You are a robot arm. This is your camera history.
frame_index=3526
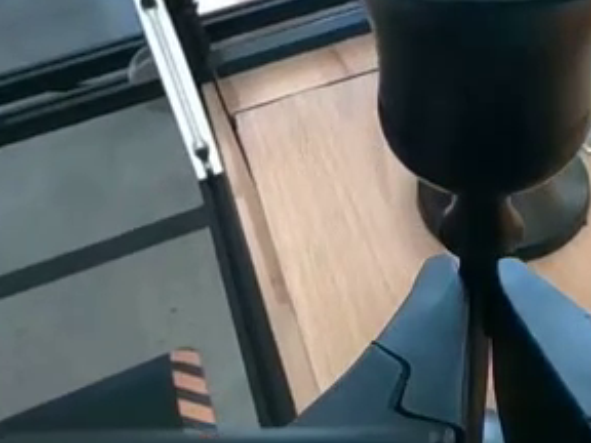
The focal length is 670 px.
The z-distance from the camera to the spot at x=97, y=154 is 75 inches.
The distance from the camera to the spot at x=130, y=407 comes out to 55 inches.
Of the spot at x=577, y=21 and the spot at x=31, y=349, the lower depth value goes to the spot at x=577, y=21.
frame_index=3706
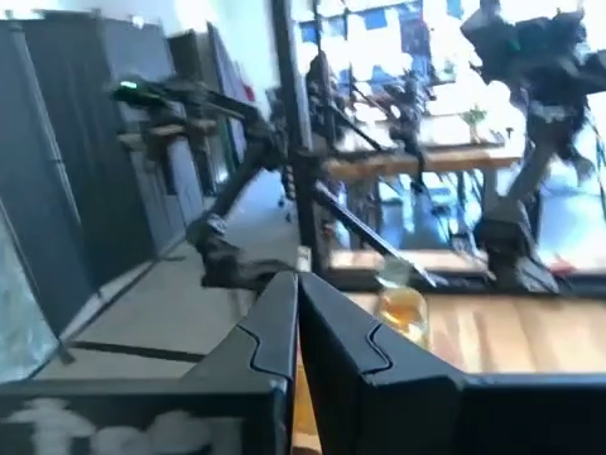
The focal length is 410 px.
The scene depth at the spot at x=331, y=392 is 3 inches.
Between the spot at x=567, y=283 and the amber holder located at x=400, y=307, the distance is 21 inches.
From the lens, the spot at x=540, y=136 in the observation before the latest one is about 4 inches away.
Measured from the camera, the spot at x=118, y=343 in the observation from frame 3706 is 90 inches away.
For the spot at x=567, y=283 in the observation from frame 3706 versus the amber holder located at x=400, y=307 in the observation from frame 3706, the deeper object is the spot at x=567, y=283 in the observation from frame 3706.
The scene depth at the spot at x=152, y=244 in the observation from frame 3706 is 129 inches.
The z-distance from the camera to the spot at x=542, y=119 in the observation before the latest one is 3 inches.
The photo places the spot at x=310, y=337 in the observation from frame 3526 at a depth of 9 inches.
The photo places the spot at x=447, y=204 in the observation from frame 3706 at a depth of 110 inches.
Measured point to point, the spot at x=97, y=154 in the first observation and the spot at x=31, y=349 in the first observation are 23 inches apart.
